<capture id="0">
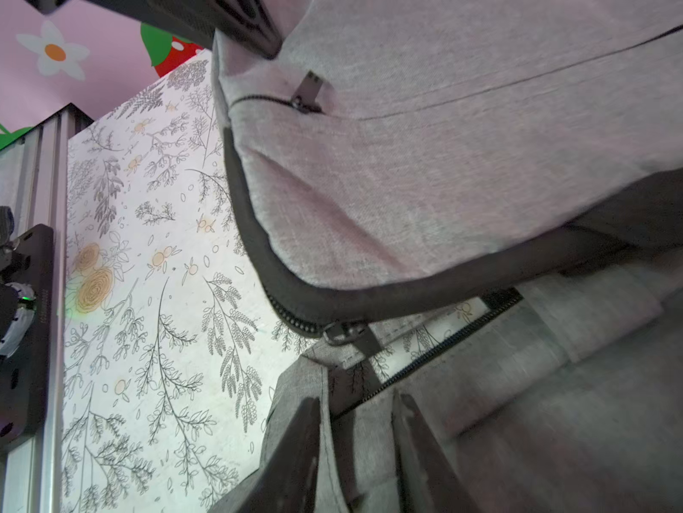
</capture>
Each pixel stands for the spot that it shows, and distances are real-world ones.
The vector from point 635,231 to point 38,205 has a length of 51 cm.
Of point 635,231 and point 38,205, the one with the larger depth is point 38,205.
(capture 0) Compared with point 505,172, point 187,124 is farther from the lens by 21 cm.
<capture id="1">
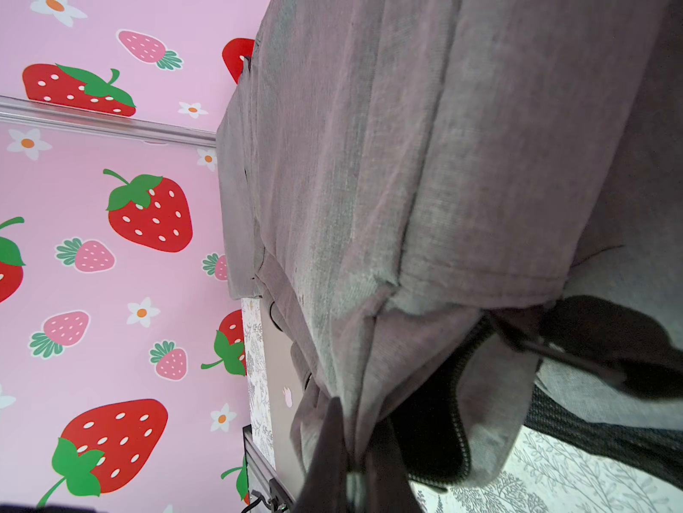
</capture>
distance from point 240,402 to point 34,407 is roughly 39 cm
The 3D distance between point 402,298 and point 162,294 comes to 78 cm.
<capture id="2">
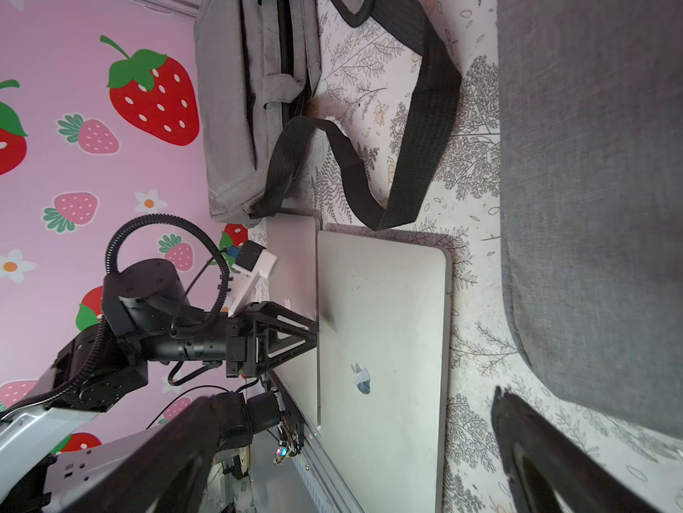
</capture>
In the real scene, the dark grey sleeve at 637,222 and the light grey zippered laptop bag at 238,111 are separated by 48 cm, point to point.
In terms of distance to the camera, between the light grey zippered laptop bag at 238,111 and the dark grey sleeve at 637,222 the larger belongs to the light grey zippered laptop bag.
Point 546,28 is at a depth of 13 cm.
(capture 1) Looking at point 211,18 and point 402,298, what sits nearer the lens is point 402,298.
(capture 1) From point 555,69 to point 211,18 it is 58 cm.
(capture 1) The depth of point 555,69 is 6 cm.
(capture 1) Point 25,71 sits 53 cm from the camera.
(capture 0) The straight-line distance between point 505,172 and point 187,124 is 33 cm.
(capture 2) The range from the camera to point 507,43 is 15 cm.
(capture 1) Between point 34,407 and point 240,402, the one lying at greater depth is point 240,402.
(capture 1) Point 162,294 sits 71 cm from the camera.
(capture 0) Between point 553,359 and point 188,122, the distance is 37 cm.
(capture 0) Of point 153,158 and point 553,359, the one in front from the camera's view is point 553,359.
